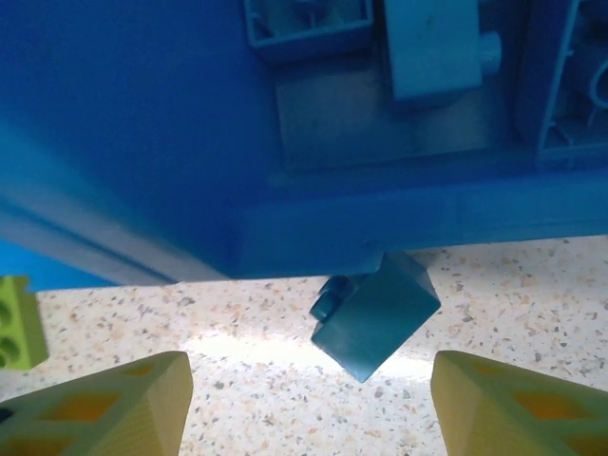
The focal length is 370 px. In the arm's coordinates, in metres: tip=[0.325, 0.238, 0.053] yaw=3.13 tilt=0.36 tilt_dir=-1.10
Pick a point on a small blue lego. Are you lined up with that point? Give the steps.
Small blue lego: at (375, 318)
Spot straight below the gripper: (317, 351)
Offset right in the image ~ 0.016 m
Offset up in the image ~ 0.010 m
Image right, in the arm's axes = (cos(yaw), sin(yaw)) = (cos(3.13), sin(3.13)) = (-1.000, 0.012)
Image up, in the arm's axes = (-sin(yaw), cos(yaw)) = (-0.012, -1.000)
Move = offset right * image right + offset up * image up = 0.016 * (-1.000, 0.012) + 0.010 * (-0.012, -1.000) = (-0.016, -0.010) m
Goal = tip + move = (0.325, 0.238) + (-0.016, -0.010) = (0.309, 0.228) m
Distance to move = sqrt((-0.016)**2 + (-0.010)**2) = 0.019 m
Lined up (within 0.02 m)? 0.019 < 0.02, so yes
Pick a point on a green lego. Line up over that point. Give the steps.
Green lego: at (14, 323)
Spot straight below the gripper: (317, 351)
Offset right in the image ~ -0.129 m
Offset up in the image ~ -0.009 m (measured parallel to the ground, though from here the point appears above the landing spot)
Image right, in the arm's axes = (cos(yaw), sin(yaw)) = (cos(3.13), sin(3.13)) = (-1.000, 0.012)
Image up, in the arm's axes = (-sin(yaw), cos(yaw)) = (-0.012, -1.000)
Move = offset right * image right + offset up * image up = -0.129 * (-1.000, 0.012) + (-0.009) * (-0.012, -1.000) = (0.129, 0.007) m
Goal = tip + move = (0.325, 0.238) + (0.129, 0.007) = (0.454, 0.245) m
Distance to move = sqrt(0.129**2 + 0.007**2) = 0.129 m
Lined up already (within 0.02 m)? 0.129 >= 0.02, so no
